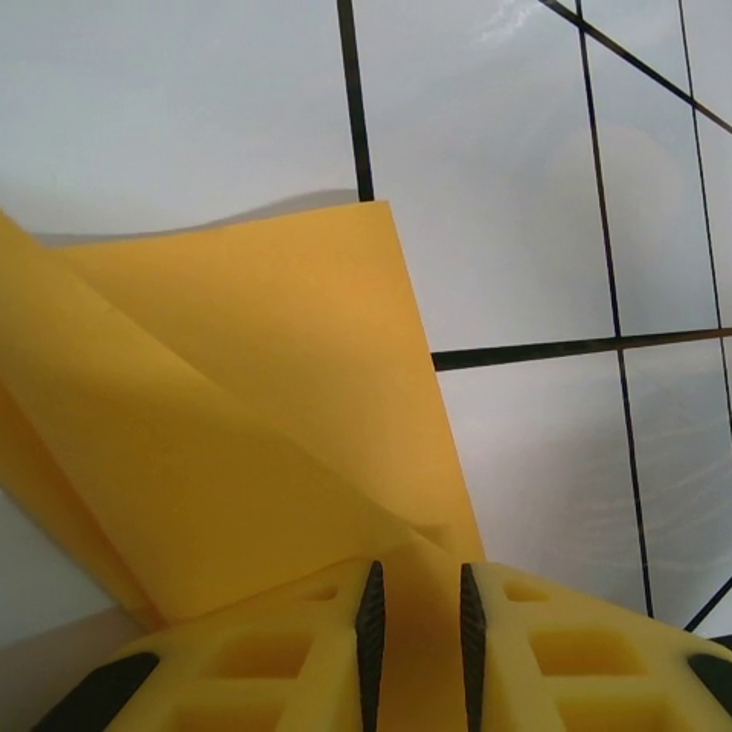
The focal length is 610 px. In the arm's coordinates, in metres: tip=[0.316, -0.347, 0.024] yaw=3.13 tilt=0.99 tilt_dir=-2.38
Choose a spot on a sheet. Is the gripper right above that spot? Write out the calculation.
Sheet: pixel (235, 414)
Where the gripper would land: (377, 581)
Error right in the picture ≈ -0.025 m
Error up in the picture ≈ 0.027 m
Picture right, in the arm's axes = (cos(yaw), sin(yaw)) = (cos(3.13), sin(3.13)) = (-1.000, 0.012)
Picture up, in the arm's axes = (-sin(yaw), cos(yaw)) = (-0.012, -1.000)
Move = error right × picture right + error up × picture up = -0.025 × (-1.000, 0.012) + 0.027 × (-0.012, -1.000) = (0.025, -0.027) m
Goal = tip + move = (0.316, -0.347) + (0.025, -0.027) = (0.341, -0.374) m
Distance to move = √(0.025² + (-0.027)²) = 0.037 m
Lined up (within 0.02 m)? 0.037 ≥ 0.02, so no
